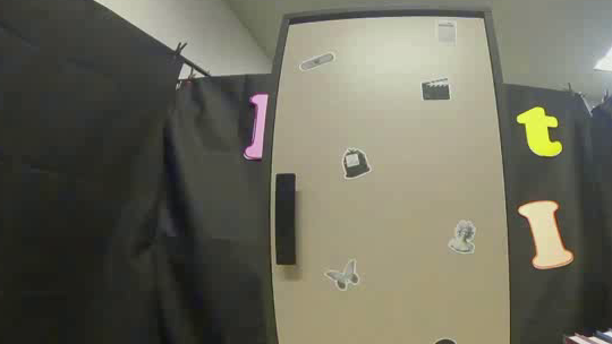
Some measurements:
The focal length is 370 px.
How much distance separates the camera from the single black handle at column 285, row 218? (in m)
0.52 m.

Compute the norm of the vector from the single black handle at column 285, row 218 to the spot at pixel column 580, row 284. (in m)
1.32 m.

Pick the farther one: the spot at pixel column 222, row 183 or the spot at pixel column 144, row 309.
The spot at pixel column 222, row 183.

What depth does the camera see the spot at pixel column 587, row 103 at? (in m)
1.32 m.

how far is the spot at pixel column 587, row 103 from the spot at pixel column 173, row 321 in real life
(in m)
2.03 m.

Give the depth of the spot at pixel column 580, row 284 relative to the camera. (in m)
1.11 m.

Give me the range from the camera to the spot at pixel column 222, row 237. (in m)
1.32 m.

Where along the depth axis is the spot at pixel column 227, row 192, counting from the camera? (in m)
1.38 m.

